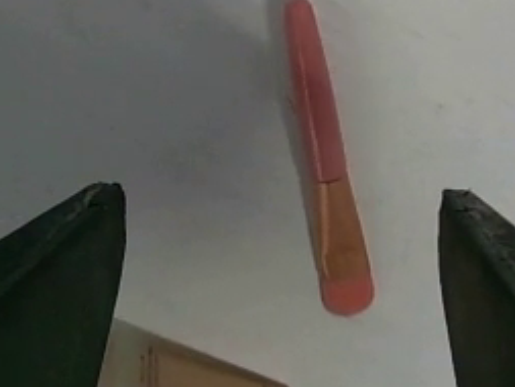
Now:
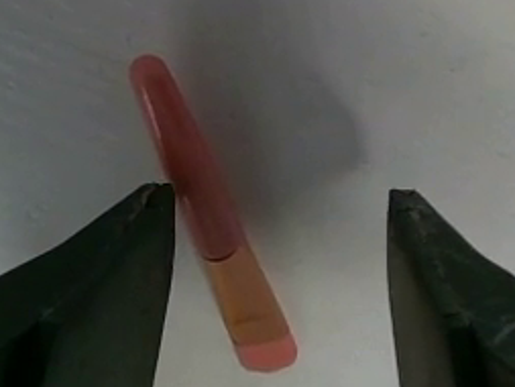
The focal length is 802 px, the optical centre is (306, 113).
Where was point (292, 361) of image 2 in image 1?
[368, 305]
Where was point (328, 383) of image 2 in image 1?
[395, 332]
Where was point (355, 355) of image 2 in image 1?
[419, 301]
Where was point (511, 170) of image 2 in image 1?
out of view
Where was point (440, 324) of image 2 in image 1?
on the gripper
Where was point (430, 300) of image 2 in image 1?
on the gripper
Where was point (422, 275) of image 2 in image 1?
on the gripper
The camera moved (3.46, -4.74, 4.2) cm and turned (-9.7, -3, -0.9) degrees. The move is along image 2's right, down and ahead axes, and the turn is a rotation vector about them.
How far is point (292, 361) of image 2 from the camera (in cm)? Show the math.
Same point in image 1: (368, 305)
Lens distortion: small
With the camera's turn undone = (368, 305) rotated by (9.7, 3, 0.9) degrees = (406, 168)
Shift in y = 168 − 361 = -193 px
Pixels from centre = 168 − 113 = 55 px
Depth = (focal length × move down − pixels from centre × move ahead) ÷ shift = (802 × (-4.74) − 55 × 4.2) ÷ (-193) = (-3801.48 − 231) ÷ (-193) = -4032.48 ÷ (-193) = 20.9 cm
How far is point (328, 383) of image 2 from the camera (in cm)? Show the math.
Same point in image 1: (395, 332)
Lens distortion: small
With the camera's turn undone = (395, 332) rotated by (9.7, 3, 0.9) degrees = (432, 194)
Shift in y = 194 − 383 = -189 px
Pixels from centre = 194 − 113 = 81 px
Depth = (focal length × move down − pixels from centre × move ahead) ÷ shift = (802 × (-4.74) − 81 × 4.2) ÷ (-189) = (-3801.48 − 340.2) ÷ (-189) = -4141.68 ÷ (-189) = 21.9 cm
